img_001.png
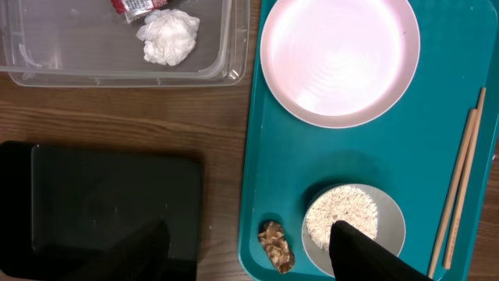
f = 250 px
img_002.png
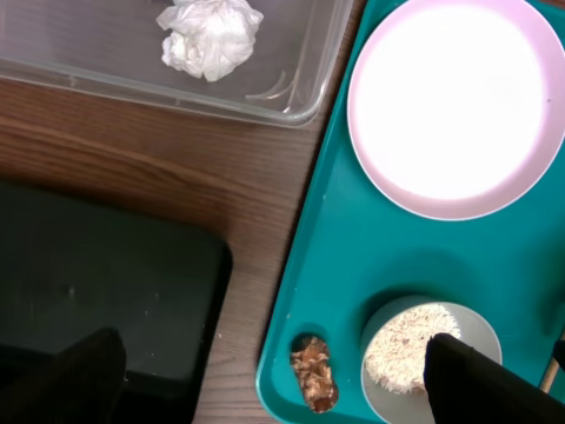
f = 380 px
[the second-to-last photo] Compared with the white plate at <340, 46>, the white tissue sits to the left in the photo.
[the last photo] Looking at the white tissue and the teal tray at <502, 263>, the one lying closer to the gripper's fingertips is the white tissue.
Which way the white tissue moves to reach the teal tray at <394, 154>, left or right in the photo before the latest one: right.
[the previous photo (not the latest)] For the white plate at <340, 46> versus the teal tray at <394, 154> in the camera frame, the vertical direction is up.
